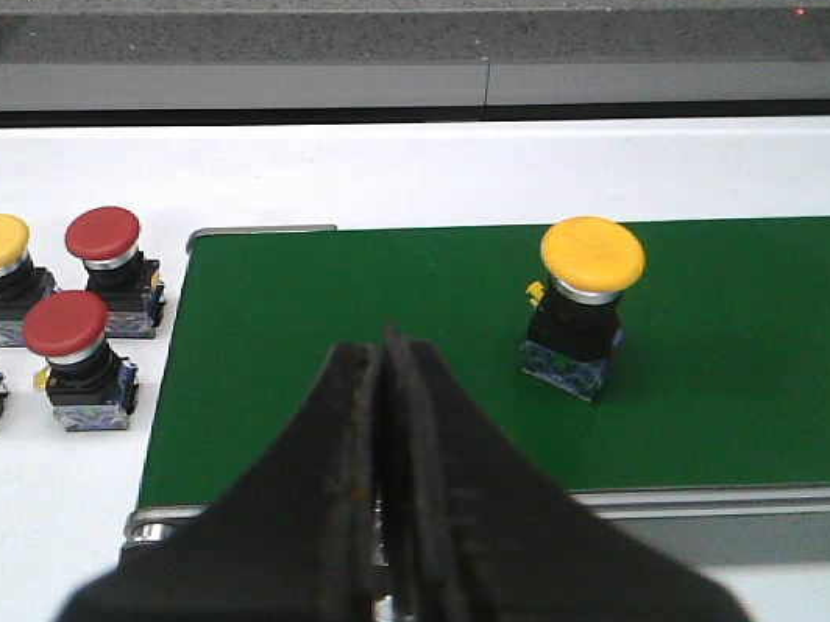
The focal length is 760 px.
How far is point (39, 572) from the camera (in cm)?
34.5
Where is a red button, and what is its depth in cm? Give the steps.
Position in the image: (66, 321)
Edges: (24, 324), (105, 324)
Size in pixels = 105 - 24 = 81 px
True size ≈ 3.7 cm
Depth = focal length * true size / size in pixels = 760 * 3.7 / 81 = 34.7 cm
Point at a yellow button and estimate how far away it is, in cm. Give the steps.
Position in the image: (588, 251)
Edges: (542, 254), (643, 254)
Size in pixels = 643 - 542 = 101 px
True size ≈ 3.9 cm
Depth = focal length * true size / size in pixels = 760 * 3.9 / 101 = 29.3 cm
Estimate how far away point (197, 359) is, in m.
0.35
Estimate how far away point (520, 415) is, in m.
0.32
